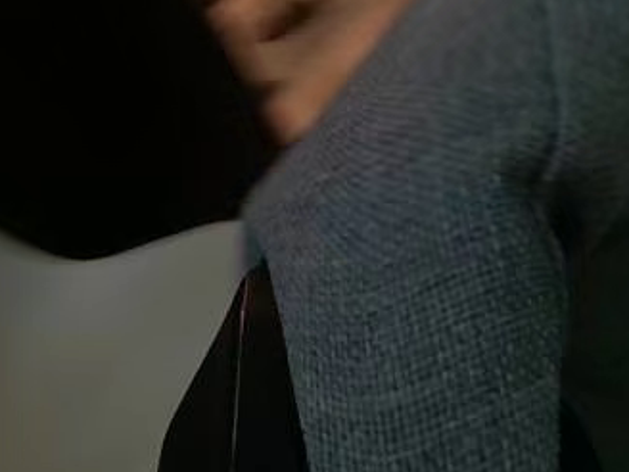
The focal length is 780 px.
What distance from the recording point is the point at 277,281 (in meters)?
0.078

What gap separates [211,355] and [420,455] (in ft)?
0.080

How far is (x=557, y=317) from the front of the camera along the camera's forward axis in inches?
2.65

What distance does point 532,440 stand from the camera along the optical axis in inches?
2.54

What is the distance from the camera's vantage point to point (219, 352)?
0.078 m

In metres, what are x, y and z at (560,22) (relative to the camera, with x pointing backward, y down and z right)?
(-0.079, -0.022, 0.025)

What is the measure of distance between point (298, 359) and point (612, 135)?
3.6 cm

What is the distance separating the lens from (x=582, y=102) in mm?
73

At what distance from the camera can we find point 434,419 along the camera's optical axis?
6.5 centimetres

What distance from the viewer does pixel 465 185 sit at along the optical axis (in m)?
0.069

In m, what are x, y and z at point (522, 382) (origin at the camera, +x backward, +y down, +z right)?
(-0.065, 0.012, 0.017)

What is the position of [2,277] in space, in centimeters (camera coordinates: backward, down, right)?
(-88.6, 4.7, -35.6)

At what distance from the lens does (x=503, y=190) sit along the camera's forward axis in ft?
0.226

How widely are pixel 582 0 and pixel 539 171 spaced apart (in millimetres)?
24

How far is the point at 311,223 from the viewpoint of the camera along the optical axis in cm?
7.7

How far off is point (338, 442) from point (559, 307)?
0.022m

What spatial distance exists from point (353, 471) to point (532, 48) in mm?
43
